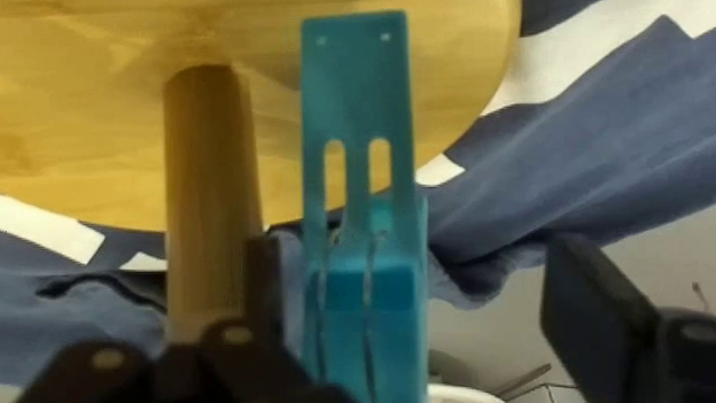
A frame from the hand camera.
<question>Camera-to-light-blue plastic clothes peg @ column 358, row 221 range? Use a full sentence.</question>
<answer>The image puts the light-blue plastic clothes peg @ column 358, row 221 at a depth of 16.7 cm.</answer>
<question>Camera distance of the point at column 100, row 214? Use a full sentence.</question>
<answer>Looking through the camera, the point at column 100, row 214 is about 25.9 cm away.</answer>
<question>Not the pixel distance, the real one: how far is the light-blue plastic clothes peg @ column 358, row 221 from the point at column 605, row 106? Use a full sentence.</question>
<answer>The straight-line distance between the light-blue plastic clothes peg @ column 358, row 221 and the point at column 605, row 106 is 13.0 cm.</answer>
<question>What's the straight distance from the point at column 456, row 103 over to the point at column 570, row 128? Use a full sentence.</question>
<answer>distance from the point at column 456, row 103 to the point at column 570, row 128 is roughly 5.7 cm</answer>
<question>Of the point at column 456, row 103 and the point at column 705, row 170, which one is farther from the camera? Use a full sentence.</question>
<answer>Out of the point at column 705, row 170 and the point at column 456, row 103, the one further from the camera is the point at column 705, row 170.</answer>
